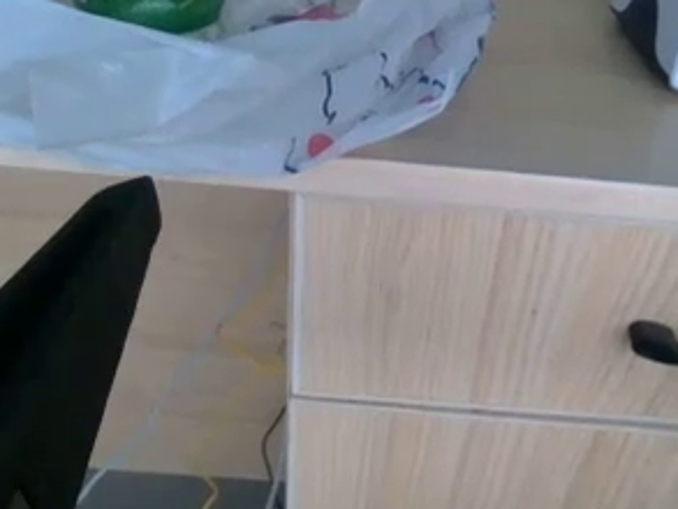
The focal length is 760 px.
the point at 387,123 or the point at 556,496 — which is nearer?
the point at 387,123

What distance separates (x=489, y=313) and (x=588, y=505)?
0.17m

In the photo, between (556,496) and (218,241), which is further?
(218,241)

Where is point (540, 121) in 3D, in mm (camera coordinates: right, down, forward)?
(94, -61, 336)

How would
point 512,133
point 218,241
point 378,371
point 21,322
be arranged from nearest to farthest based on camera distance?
point 21,322
point 512,133
point 378,371
point 218,241

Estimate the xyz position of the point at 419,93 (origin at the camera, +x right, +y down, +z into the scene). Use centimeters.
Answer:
(3.2, -6.3, 28.8)

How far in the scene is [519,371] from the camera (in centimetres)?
39.1

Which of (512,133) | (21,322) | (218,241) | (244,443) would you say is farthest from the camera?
(244,443)

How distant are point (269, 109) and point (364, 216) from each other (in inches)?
3.14

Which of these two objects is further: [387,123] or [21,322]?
[387,123]

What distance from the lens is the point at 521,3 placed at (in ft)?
1.39

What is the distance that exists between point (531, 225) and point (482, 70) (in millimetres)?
89

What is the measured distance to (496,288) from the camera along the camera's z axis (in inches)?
13.87

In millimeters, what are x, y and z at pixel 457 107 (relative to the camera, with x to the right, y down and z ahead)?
(55, -68, 339)

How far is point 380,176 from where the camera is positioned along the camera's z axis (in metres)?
0.31

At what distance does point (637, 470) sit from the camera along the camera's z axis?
0.43m

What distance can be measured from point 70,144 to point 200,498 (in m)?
0.96

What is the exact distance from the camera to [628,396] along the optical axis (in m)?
0.40

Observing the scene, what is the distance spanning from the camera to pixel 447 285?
1.163 feet

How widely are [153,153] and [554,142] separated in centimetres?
17.0

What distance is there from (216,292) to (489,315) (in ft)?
2.01

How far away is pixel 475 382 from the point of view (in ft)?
1.31

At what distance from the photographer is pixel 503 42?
15.20 inches
